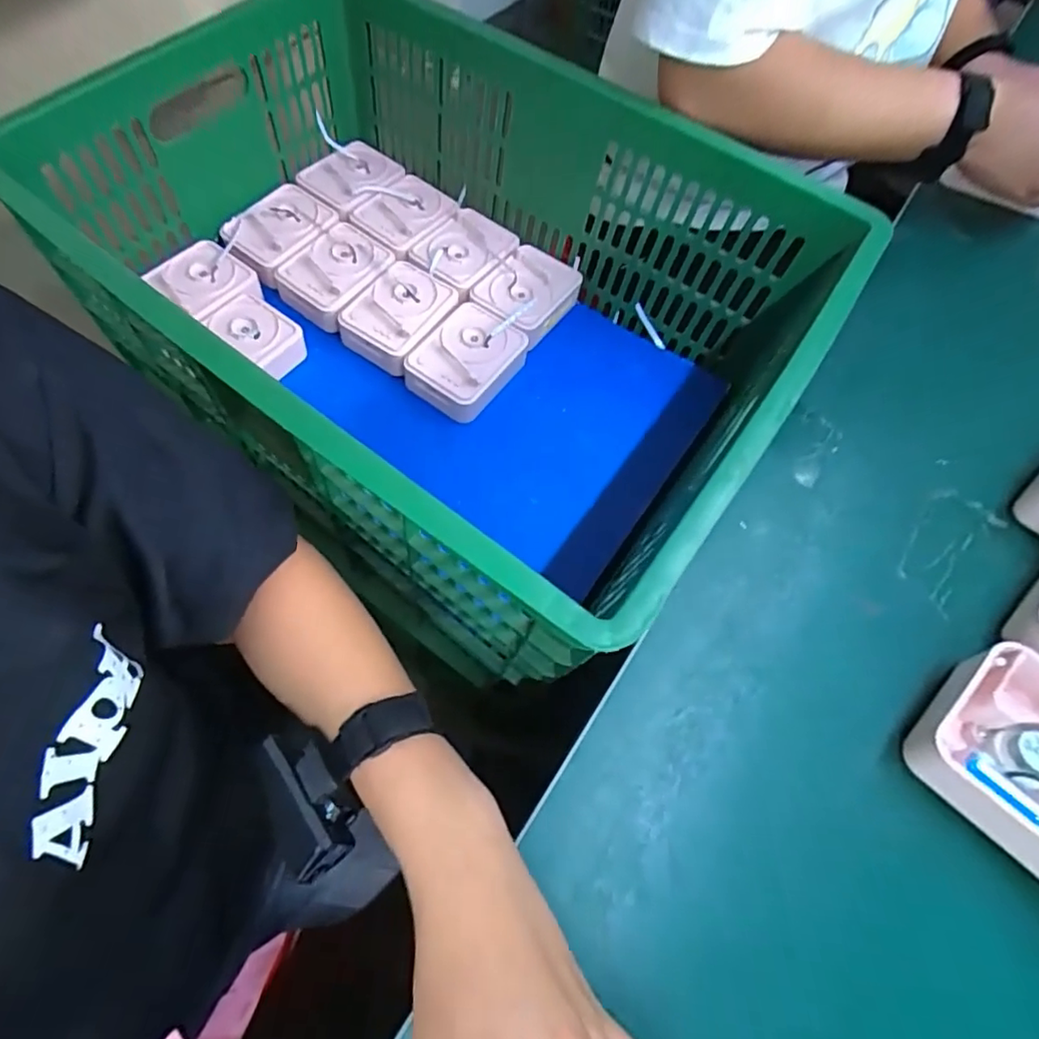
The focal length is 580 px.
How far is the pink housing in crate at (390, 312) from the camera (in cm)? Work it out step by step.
Opposite edges: (428, 273), (361, 356)
Actual span ≈ 12.6 cm
Span in pixels = √((428 - 361)² + (356 - 273)²) = 107 px
Distance = focal length × actual span / span in pixels = 580 × 12.6 / 107 = 68.3 cm
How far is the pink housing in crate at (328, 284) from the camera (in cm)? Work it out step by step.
Opposite edges: (363, 232), (298, 312)
Actual span ≈ 12.7 cm
Span in pixels = √((363 - 298)² + (312 - 232)²) = 103 px
Distance = focal length × actual span / span in pixels = 580 × 12.7 / 103 = 71.5 cm
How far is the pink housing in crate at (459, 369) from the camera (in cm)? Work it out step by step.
Opposite edges: (506, 321), (431, 404)
Actual span ≈ 12.8 cm
Span in pixels = √((506 - 431)² + (404 - 321)²) = 112 px
Distance = focal length × actual span / span in pixels = 580 × 12.8 / 112 = 66.3 cm
